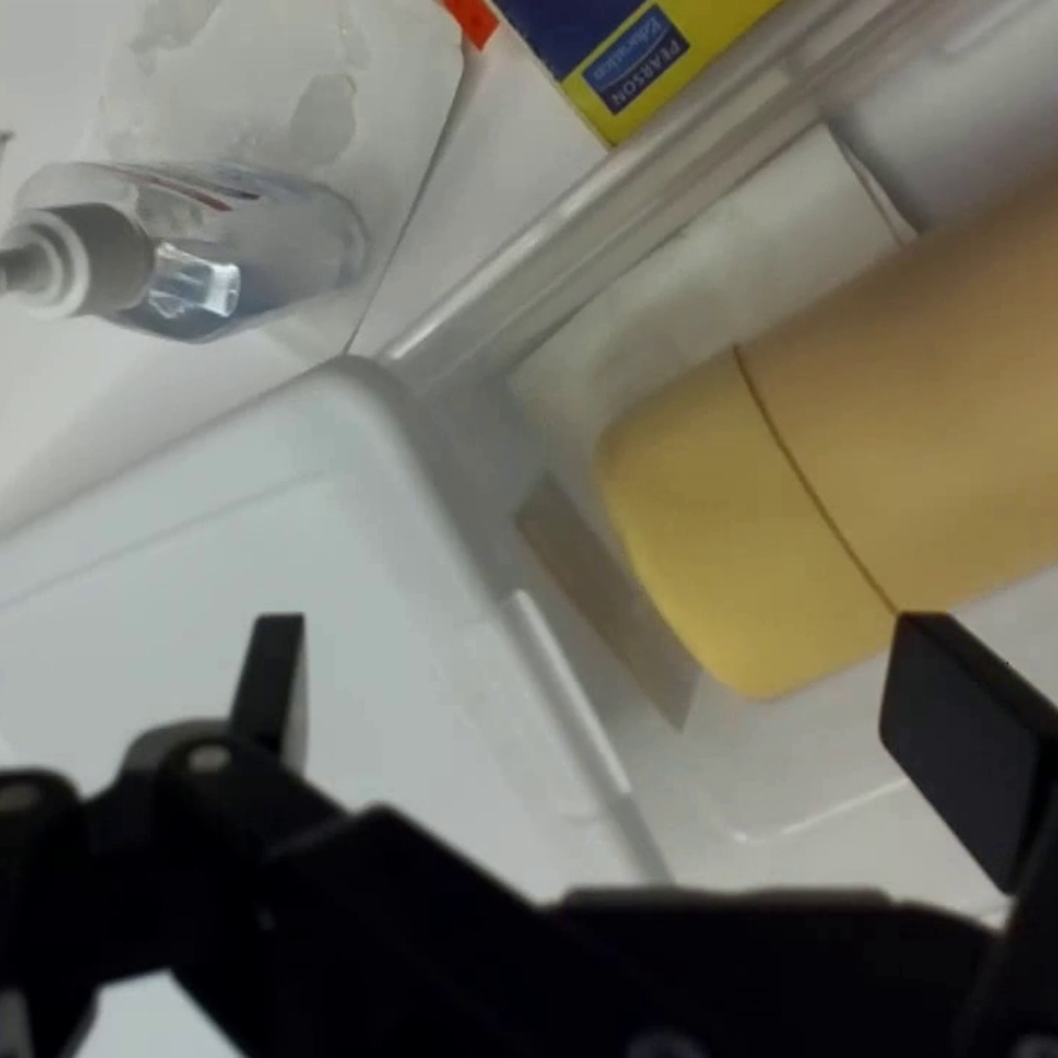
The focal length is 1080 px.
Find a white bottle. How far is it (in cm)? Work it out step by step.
Pixel: (182, 252)
Opposite edges: (129, 326), (139, 166)
Size in the image = √((139 - 129)² + (326 - 166)²) = 160 px
True size ≈ 4.4 cm
Distance from the camera = focal length × true size / size in the image = 1080 × 4.4 / 160 = 29.7 cm
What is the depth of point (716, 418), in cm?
28.8
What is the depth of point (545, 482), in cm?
37.8
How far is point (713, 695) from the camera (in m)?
0.387
